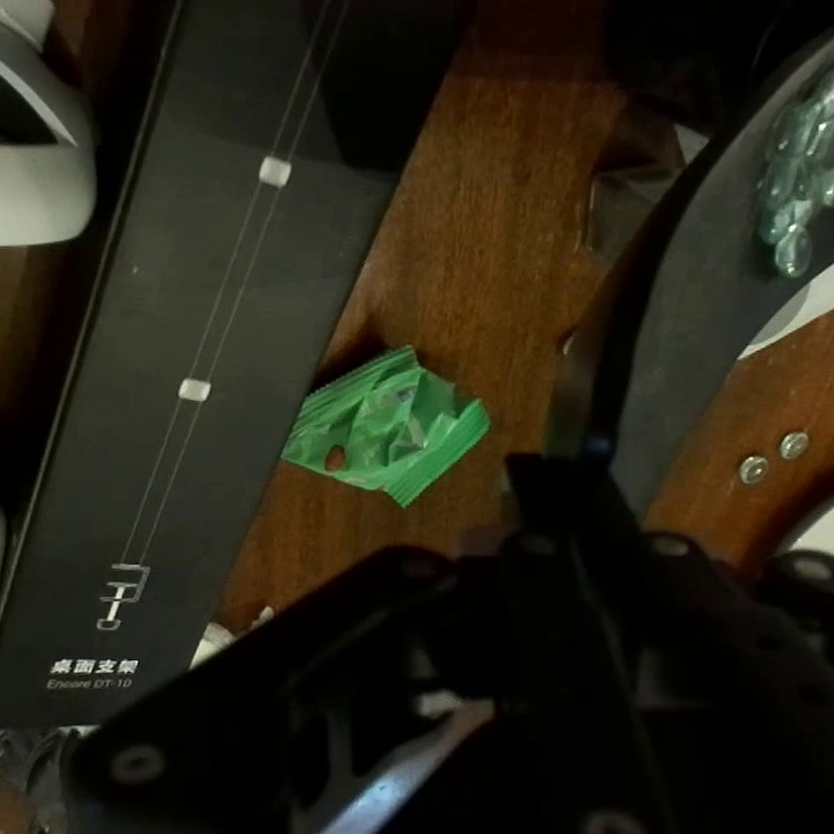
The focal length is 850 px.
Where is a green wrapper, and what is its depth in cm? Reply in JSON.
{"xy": [389, 430], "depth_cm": 40.7}
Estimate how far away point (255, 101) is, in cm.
26.5
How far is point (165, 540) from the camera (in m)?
0.345
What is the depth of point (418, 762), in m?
0.118
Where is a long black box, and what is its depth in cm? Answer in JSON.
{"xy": [203, 348], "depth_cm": 30.4}
